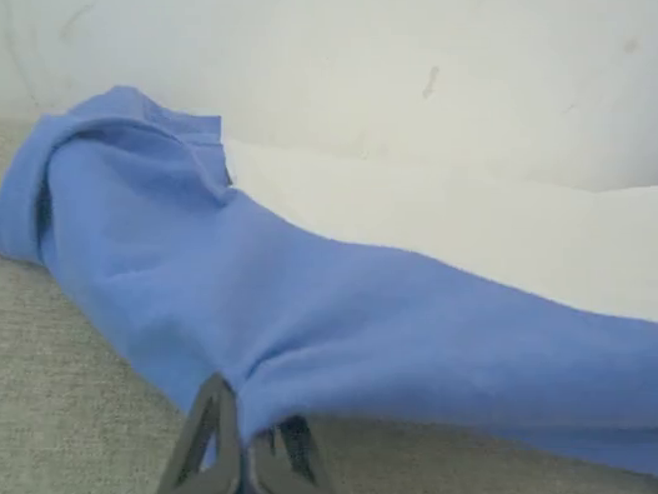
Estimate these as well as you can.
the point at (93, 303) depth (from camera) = 156 millimeters
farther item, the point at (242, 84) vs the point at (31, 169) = The point at (242, 84)
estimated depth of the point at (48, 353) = 166 millimeters
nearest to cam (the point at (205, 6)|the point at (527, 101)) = The point at (205, 6)
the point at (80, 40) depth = 378 millimeters
